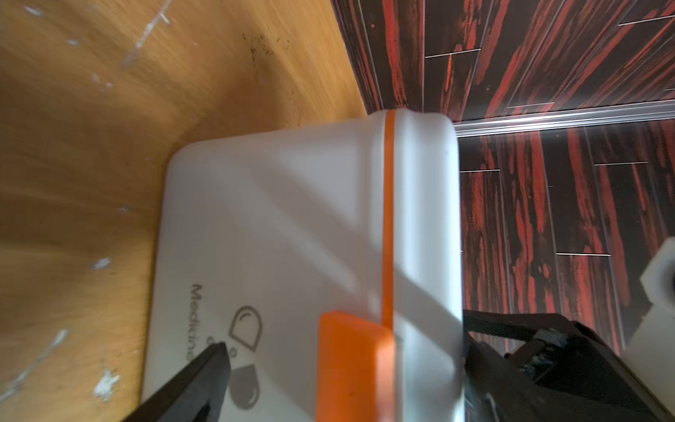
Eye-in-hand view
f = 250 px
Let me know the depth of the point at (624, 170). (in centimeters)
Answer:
61.8 centimeters
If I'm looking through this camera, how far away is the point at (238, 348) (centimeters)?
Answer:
11.1 centimeters
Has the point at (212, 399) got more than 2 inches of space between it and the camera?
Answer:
Yes
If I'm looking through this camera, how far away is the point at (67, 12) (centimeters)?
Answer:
10.8 centimeters
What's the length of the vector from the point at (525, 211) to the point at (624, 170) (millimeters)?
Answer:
247 millimeters
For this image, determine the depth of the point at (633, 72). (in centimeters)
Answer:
53.8 centimeters
